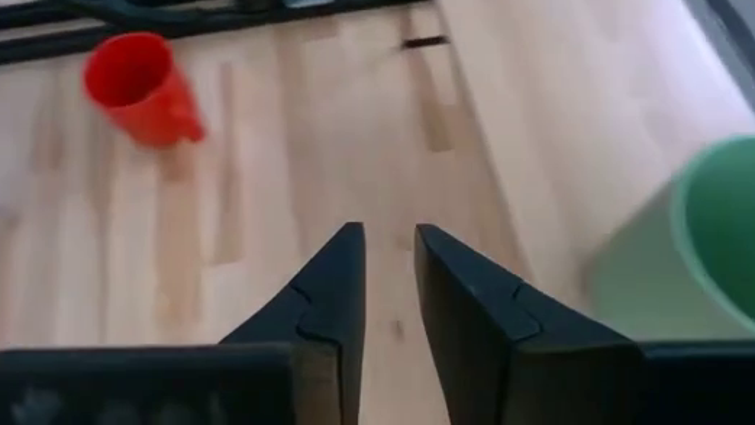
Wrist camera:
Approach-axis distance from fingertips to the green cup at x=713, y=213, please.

4.4 inches.

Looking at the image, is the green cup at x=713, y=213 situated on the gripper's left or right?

Right.

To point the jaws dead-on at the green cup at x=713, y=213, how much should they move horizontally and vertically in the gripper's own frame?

Right by 6.5 inches and down by 1.9 inches.

